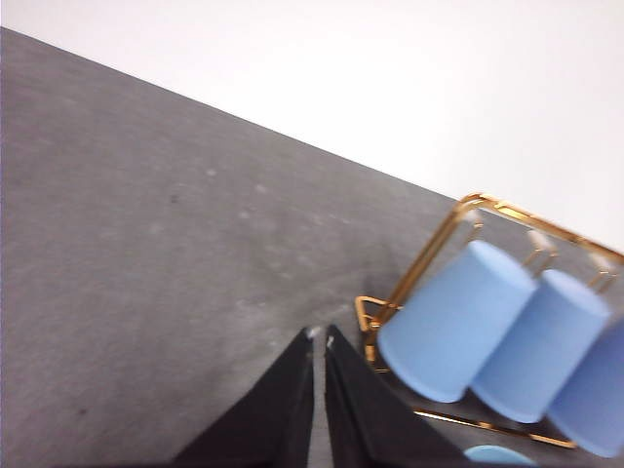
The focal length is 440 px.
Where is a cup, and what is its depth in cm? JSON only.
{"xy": [439, 340], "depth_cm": 33.8}
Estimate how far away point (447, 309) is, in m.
0.34
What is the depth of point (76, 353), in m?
0.30
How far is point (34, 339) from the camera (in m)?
0.30
